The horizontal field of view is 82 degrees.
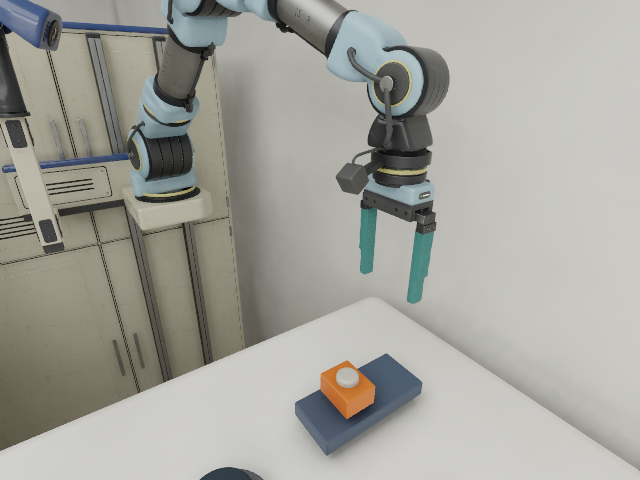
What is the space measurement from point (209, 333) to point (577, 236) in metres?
1.124

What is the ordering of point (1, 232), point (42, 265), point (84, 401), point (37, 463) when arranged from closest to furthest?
point (37, 463) → point (1, 232) → point (42, 265) → point (84, 401)

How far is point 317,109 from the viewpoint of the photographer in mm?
880

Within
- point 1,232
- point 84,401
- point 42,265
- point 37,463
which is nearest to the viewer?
point 37,463

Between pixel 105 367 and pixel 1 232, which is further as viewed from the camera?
pixel 105 367

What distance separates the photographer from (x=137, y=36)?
0.876 meters

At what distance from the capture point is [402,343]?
2.010ft

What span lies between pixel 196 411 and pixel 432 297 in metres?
0.460

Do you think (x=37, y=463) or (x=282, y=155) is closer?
(x=37, y=463)

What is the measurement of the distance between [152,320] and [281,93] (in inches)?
30.07

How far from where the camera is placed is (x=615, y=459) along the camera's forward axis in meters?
0.432

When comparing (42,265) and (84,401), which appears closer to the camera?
(42,265)

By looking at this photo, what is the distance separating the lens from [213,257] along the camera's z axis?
118.6 cm

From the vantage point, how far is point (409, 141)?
388 millimetres

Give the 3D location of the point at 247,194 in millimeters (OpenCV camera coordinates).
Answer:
(-267, -168, 1354)

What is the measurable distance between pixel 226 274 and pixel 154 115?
0.637 m

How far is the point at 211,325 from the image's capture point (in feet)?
4.169

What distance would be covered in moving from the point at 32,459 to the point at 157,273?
0.705 metres

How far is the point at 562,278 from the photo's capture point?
50.7cm

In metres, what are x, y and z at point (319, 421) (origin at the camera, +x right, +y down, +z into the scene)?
(-0.001, 0.215, 0.436)

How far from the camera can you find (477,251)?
60.8cm

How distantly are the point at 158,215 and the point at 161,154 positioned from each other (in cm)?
13.0

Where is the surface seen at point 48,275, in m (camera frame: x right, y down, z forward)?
(-0.691, 0.090, 0.935)
